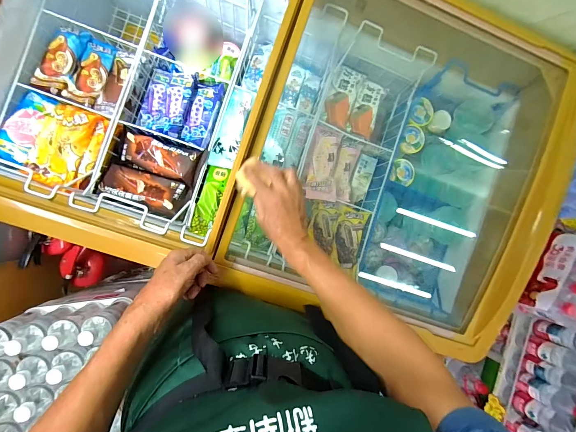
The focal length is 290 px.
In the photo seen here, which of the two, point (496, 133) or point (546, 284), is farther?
point (546, 284)

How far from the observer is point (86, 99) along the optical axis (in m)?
0.68

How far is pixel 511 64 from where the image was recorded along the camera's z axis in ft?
2.18

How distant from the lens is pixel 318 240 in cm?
72.8

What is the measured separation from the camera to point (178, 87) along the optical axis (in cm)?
72.4

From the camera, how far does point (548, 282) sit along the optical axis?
85.1 centimetres

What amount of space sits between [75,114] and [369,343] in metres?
0.74

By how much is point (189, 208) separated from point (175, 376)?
408mm

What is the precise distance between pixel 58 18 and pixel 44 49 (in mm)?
76

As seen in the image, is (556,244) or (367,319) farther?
(556,244)

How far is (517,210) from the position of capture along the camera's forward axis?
1.987 ft

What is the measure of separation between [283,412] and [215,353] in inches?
4.83

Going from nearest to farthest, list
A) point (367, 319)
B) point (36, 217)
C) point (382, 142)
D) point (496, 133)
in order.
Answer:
point (367, 319)
point (36, 217)
point (496, 133)
point (382, 142)

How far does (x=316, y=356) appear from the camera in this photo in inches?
13.71

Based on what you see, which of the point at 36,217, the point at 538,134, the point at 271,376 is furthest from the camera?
the point at 538,134

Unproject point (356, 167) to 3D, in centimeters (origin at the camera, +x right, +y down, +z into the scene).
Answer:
(18.2, -13.0, 79.1)

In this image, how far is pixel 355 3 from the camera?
1.808 ft

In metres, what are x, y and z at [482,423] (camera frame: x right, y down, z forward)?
(0.171, 0.182, 0.259)

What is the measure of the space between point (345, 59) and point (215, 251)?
564 millimetres

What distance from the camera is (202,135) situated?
0.72 m

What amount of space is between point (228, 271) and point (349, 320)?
256 millimetres

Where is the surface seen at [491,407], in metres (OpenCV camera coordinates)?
(0.722, 0.678, 1.045)
